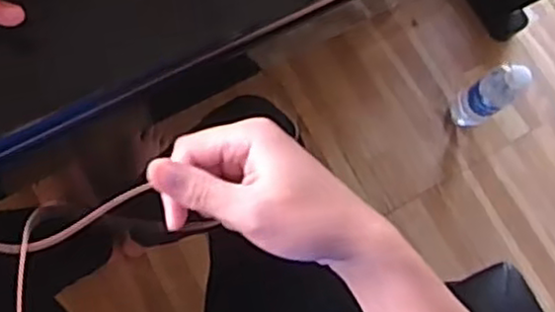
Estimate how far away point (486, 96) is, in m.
1.120
